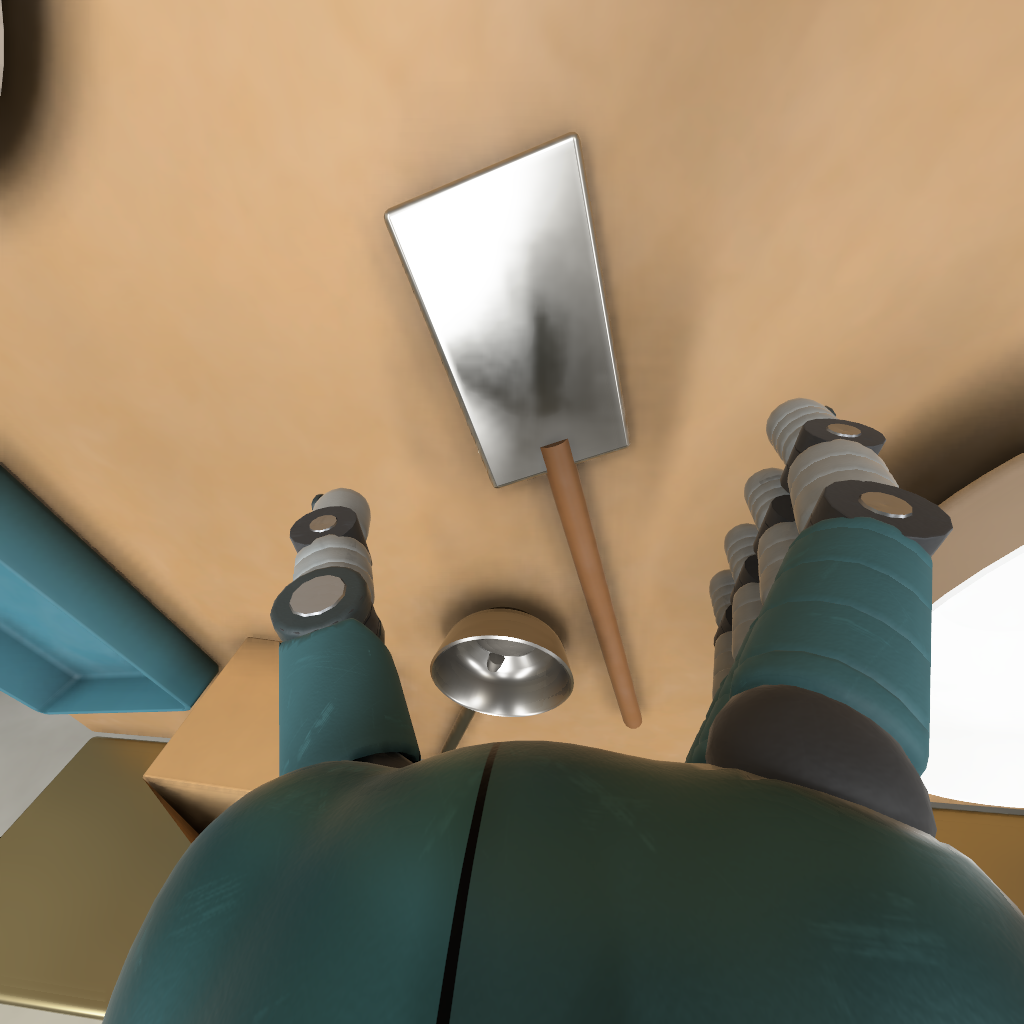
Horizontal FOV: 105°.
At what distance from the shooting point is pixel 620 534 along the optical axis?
0.945 feet

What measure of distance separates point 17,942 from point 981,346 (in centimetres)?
98.6

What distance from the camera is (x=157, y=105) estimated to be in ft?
0.56

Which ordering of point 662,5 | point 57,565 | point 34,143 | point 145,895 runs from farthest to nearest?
point 145,895 > point 57,565 > point 34,143 > point 662,5

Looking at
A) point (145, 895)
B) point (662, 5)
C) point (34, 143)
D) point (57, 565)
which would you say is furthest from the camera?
point (145, 895)

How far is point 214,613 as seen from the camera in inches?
15.46

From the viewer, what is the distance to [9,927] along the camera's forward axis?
0.44 meters

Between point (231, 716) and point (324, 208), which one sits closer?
point (324, 208)

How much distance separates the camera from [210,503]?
1.006ft

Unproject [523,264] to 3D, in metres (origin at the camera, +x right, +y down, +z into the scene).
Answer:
(0.005, -0.116, 0.183)

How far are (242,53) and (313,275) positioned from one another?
0.08 metres

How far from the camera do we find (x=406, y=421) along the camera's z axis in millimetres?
250

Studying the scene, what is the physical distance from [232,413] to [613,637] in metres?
0.33

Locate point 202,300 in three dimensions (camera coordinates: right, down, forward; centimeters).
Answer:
(-17.3, -11.8, 21.8)

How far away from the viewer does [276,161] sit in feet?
0.59

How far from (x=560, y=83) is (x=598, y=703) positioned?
47.3cm

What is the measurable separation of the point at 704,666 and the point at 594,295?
341mm

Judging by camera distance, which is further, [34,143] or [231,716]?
[231,716]

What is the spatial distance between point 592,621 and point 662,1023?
0.32m

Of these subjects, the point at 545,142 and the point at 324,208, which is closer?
the point at 545,142

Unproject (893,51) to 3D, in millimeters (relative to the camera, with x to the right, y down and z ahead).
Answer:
(141, -171, 145)

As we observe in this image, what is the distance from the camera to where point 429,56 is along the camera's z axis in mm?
156

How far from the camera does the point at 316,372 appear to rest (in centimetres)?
23.7
